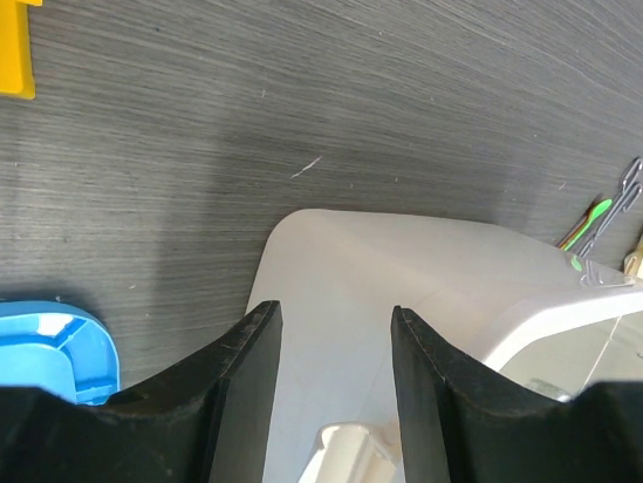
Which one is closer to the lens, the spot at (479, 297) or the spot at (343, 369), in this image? Going with the spot at (479, 297).
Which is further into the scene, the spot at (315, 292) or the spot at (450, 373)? The spot at (315, 292) is the more distant one.
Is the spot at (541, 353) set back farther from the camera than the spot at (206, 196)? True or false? true
